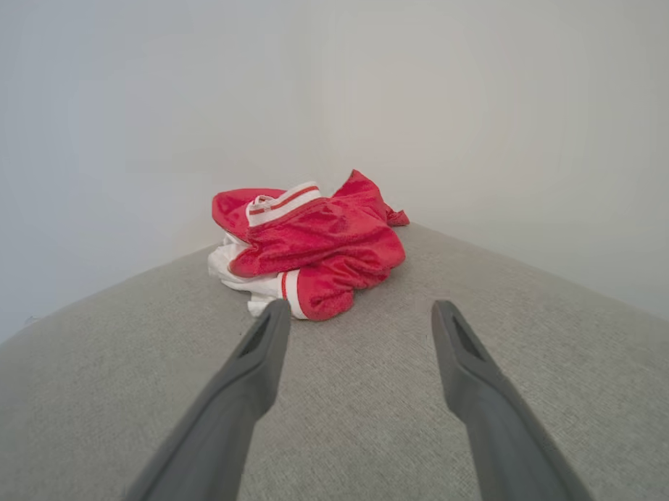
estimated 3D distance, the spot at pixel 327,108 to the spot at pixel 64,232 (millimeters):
614
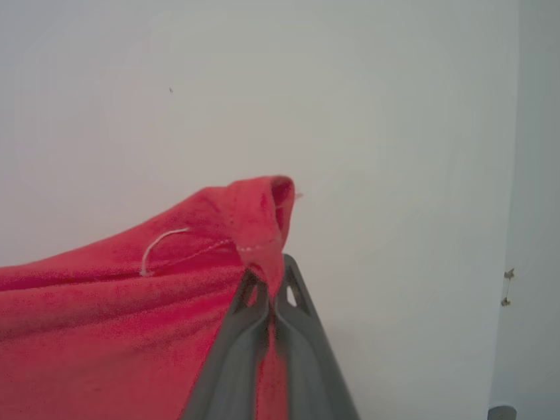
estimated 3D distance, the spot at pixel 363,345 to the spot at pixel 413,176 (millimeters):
202
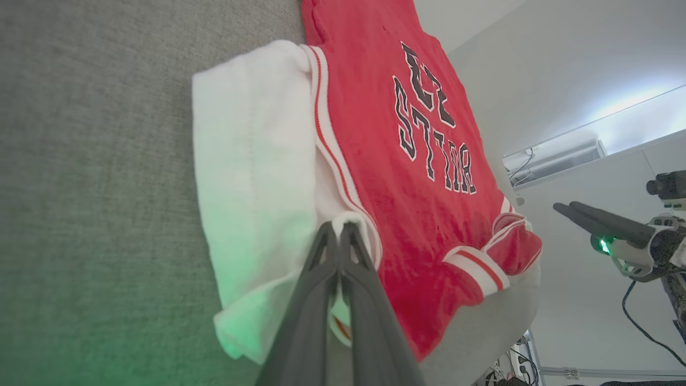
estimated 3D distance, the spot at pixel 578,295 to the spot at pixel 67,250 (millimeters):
1554
